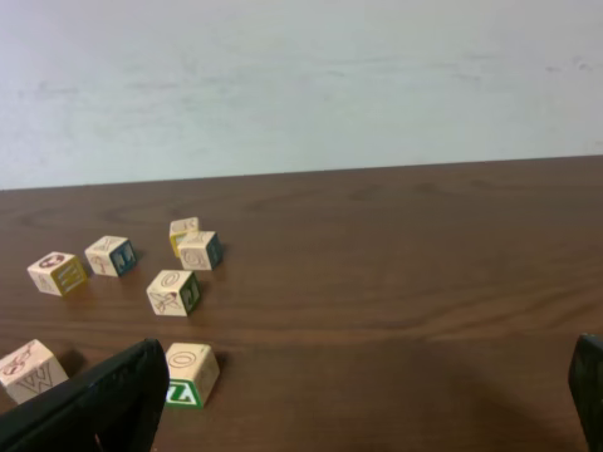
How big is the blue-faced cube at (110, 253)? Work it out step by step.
True size ≈ 4.3 cm
Endpoints: (102, 237), (121, 274)
Size in pixels = √((121 - 102)² + (274 - 237)²) = 42 px
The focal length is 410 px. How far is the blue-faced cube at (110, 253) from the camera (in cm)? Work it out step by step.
Distance from the camera = focal length · true size / size in pixels = 410 · 4.3 / 42 = 42.0 cm
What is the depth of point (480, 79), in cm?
55.2
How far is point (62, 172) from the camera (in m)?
0.605
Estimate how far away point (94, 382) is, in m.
0.072
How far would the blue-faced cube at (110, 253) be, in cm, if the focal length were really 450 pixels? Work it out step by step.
Distance from the camera = focal length · true size / size in pixels = 450 · 4.3 / 42 = 46.1 cm
